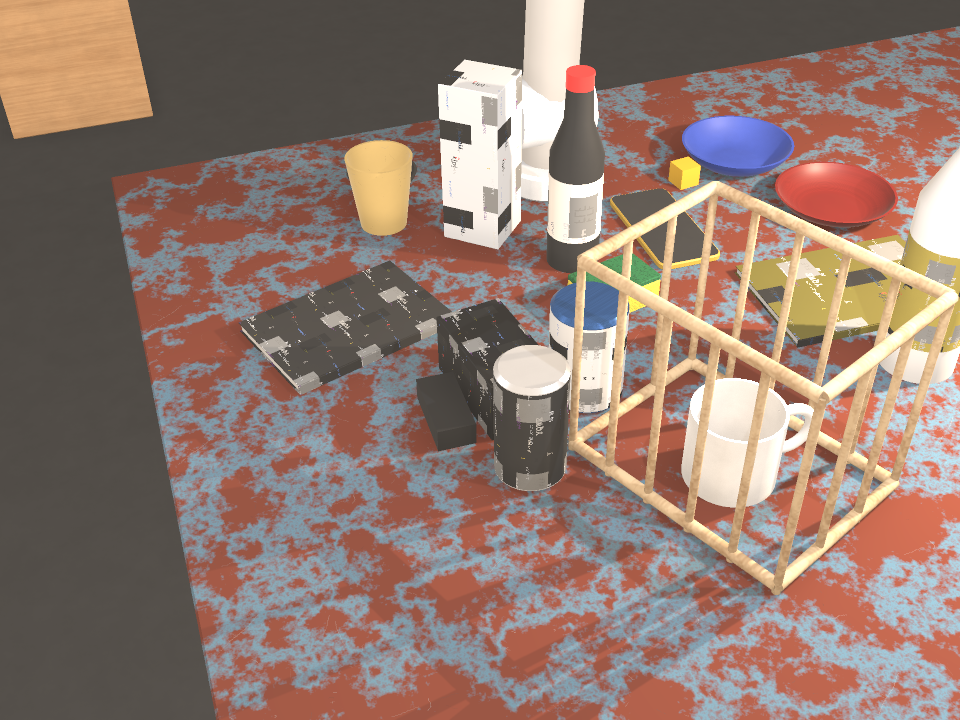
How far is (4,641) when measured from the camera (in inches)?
68.32

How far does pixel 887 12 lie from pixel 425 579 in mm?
3289

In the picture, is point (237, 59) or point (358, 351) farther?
point (237, 59)

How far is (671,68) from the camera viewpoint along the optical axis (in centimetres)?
330.4

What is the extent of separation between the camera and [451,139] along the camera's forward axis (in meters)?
1.233

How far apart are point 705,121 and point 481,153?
398 millimetres

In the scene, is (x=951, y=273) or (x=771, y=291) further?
(x=771, y=291)

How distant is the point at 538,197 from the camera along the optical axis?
4.501ft

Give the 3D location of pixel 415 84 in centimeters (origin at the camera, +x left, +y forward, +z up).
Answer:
(18.9, 324.7, 80.8)

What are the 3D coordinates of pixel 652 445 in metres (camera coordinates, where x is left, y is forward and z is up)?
(-0.146, 0.937, -0.072)

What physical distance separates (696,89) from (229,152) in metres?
1.662

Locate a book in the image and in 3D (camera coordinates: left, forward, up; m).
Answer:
(344,326), at (0.143, 1.169, 0.035)

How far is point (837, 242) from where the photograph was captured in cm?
91.3

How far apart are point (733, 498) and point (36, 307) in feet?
6.205

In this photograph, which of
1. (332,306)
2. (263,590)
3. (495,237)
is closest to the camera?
(263,590)

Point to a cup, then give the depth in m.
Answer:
(380, 188), 1.275 m

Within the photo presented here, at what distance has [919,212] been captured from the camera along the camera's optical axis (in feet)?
3.336

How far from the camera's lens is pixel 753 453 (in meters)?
0.848

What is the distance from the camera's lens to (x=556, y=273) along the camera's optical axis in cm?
125.9
